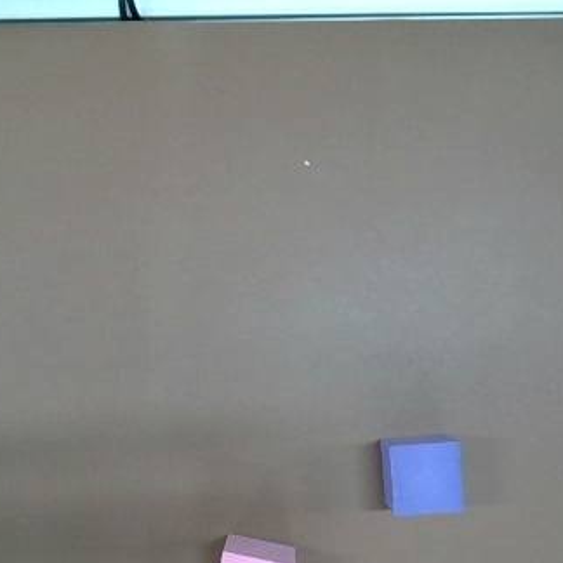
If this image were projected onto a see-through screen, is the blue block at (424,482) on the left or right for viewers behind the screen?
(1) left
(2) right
1
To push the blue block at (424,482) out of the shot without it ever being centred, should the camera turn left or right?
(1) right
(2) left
2
